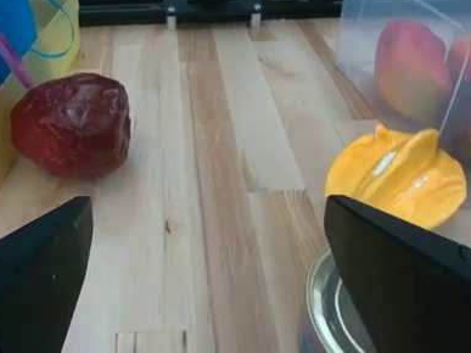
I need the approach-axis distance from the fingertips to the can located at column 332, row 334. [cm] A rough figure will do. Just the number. 3
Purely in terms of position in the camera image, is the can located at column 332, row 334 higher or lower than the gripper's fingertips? Lower
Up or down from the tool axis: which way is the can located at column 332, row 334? down
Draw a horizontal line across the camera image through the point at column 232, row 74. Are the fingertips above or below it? Below
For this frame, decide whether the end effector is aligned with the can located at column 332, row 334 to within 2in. No
